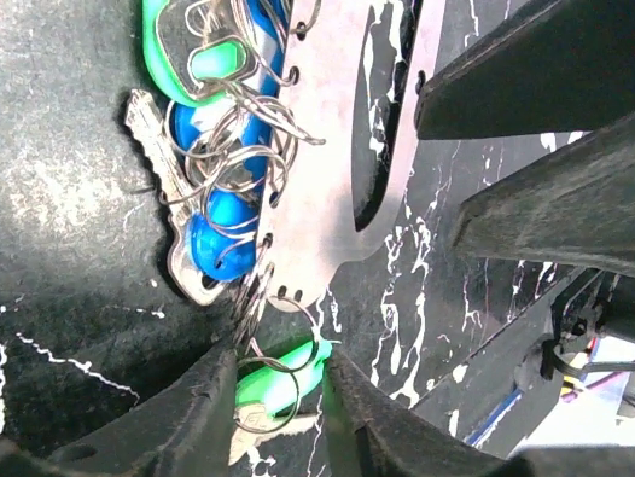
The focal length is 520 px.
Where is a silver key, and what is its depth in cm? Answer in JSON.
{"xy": [145, 126], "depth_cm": 11.2}
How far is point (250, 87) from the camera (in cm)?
12.3
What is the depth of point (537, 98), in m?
0.120
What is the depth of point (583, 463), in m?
0.033
